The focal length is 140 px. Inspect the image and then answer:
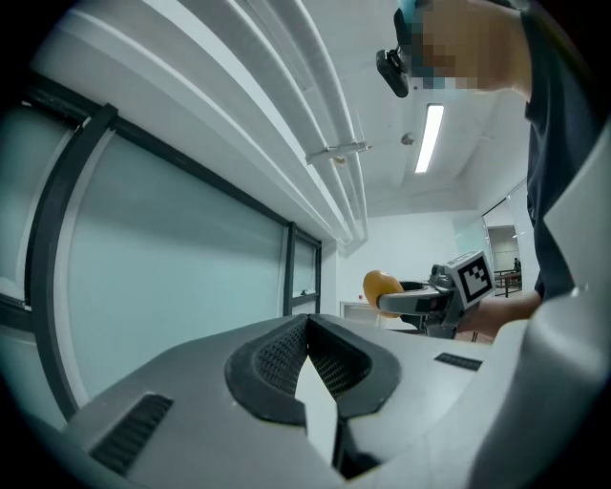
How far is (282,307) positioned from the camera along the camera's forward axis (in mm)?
1449

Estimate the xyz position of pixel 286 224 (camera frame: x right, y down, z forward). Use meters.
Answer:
(-0.234, -0.216, 1.629)

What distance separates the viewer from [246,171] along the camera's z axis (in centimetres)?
82.4

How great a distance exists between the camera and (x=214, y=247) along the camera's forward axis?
0.872 meters

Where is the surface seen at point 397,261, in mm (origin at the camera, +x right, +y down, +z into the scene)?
(1890, 367, 2717)

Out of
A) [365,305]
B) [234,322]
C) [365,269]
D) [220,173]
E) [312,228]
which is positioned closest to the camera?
[220,173]

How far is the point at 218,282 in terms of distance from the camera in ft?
2.861

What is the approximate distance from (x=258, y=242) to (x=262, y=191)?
45.2 cm

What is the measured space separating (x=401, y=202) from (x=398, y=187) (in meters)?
0.436

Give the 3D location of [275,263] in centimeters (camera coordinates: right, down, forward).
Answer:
(-32.8, 20.1, 145.5)

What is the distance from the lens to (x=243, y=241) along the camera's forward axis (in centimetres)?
111.3

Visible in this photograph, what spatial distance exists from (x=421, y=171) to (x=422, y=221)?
1.235 m

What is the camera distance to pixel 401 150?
2.075 meters

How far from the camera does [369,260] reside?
2.971 m

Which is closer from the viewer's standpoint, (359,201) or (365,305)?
(359,201)

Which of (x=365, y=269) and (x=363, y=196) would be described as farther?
(x=365, y=269)

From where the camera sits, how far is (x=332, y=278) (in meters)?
2.265

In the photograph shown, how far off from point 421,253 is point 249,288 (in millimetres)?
3190

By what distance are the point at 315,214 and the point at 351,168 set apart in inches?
26.97

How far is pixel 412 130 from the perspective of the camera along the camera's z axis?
1.554 meters

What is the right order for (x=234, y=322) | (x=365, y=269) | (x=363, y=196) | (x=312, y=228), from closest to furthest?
(x=234, y=322), (x=363, y=196), (x=312, y=228), (x=365, y=269)

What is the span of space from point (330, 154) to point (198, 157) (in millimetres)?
849
